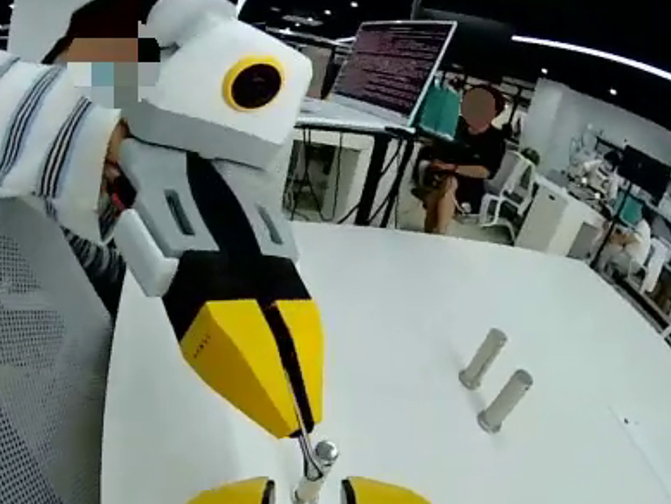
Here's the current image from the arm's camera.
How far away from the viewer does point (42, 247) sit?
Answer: 0.219 m.
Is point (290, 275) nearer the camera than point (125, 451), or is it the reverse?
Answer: Point (290, 275).
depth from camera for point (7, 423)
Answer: 0.132 m.
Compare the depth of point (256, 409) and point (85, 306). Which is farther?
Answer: Point (85, 306).
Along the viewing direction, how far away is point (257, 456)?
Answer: 0.216 m.
